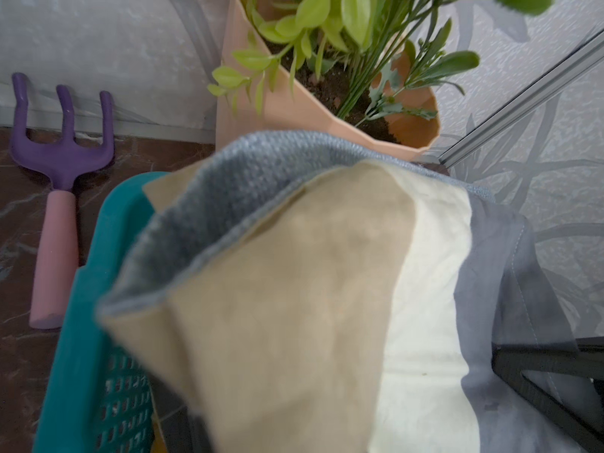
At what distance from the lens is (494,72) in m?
0.447

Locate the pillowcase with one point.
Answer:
(301, 293)

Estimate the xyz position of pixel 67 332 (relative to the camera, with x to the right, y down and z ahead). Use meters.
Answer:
(-0.108, 0.045, 0.120)

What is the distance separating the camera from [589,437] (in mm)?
146

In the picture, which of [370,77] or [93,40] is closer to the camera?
[370,77]

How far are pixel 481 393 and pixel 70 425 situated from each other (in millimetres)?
215

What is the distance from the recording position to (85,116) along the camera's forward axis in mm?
268

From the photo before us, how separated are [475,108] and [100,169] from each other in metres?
0.654

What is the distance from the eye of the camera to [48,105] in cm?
25.4

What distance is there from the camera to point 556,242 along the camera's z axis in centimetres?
51.8

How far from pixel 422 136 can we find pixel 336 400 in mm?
226

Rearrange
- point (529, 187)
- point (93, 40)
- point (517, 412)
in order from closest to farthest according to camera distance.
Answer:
point (517, 412) → point (93, 40) → point (529, 187)

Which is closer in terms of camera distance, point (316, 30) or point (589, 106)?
point (316, 30)

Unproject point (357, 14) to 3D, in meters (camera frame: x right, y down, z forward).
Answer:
(0.021, -0.075, 0.095)

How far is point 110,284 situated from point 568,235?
741 millimetres

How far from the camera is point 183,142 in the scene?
0.309 metres

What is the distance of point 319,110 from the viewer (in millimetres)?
150

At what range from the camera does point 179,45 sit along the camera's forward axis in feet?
0.849

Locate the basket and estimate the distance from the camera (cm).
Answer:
(81, 333), 12.2 cm
